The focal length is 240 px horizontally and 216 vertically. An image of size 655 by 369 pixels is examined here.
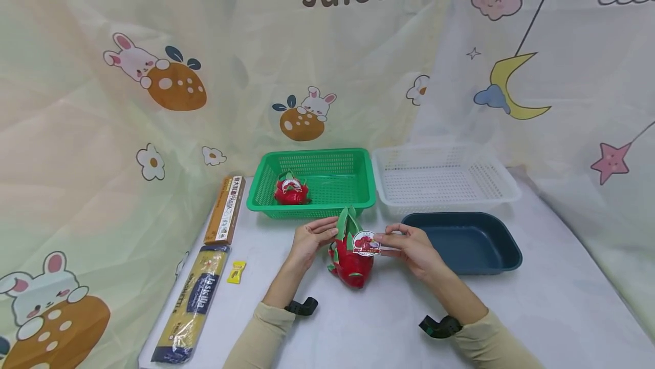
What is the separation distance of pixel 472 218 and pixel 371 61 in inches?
19.40

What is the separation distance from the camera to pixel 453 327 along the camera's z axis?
1.335 feet

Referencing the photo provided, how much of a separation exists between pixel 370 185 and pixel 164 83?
22.55 inches

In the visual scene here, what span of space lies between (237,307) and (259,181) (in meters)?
0.361

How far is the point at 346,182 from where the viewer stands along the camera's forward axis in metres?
0.809

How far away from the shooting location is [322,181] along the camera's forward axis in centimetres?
82.4

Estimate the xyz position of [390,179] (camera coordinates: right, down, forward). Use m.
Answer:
(0.217, -0.018, 0.800)

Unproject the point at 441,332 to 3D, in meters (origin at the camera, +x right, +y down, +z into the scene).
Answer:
(0.197, 0.280, 0.405)

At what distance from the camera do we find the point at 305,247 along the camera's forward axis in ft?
1.671

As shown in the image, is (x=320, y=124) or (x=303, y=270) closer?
(x=303, y=270)

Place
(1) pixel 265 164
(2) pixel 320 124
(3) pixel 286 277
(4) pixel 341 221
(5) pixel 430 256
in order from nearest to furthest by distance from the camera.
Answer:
(5) pixel 430 256, (3) pixel 286 277, (4) pixel 341 221, (2) pixel 320 124, (1) pixel 265 164

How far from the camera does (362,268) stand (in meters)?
0.522

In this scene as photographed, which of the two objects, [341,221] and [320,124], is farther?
[320,124]

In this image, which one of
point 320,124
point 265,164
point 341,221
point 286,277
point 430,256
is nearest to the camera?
point 430,256

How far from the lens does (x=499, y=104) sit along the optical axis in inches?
24.61

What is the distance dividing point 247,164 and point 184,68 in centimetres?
36.4

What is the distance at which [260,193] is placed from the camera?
0.711 m

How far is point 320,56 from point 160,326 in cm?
74.4

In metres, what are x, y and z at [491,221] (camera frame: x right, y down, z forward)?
(0.402, 0.101, 0.580)

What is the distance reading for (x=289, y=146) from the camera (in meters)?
0.775

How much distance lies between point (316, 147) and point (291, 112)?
0.515 feet

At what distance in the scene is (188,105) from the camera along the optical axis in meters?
0.624

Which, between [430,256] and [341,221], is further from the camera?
[341,221]
